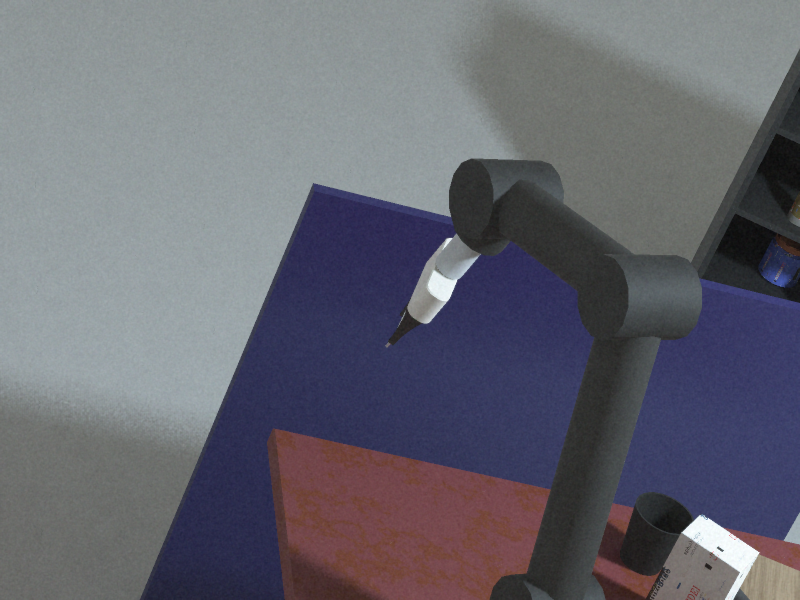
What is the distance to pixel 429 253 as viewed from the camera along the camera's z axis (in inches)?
167.39

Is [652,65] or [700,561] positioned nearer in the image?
[700,561]

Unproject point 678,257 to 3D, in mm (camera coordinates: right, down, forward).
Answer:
(341, -52, 3665)

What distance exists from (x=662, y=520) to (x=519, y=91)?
2.60 metres

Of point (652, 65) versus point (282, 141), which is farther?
point (652, 65)

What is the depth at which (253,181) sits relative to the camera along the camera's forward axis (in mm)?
5968

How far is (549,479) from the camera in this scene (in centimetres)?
452.6

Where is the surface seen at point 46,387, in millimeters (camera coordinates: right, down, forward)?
(-613, 152, 5187)

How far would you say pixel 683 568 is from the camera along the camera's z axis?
13.124 ft

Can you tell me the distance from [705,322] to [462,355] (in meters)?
0.36

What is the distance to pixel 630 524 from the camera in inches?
163.26

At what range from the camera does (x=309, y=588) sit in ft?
12.72

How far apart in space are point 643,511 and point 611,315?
0.65 m

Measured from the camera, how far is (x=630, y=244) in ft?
20.68

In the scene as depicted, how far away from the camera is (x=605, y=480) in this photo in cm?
370.0

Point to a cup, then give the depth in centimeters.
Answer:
(653, 532), 411.0 centimeters

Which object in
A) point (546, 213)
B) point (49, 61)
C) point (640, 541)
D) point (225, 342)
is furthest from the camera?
point (49, 61)

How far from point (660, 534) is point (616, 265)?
636 millimetres
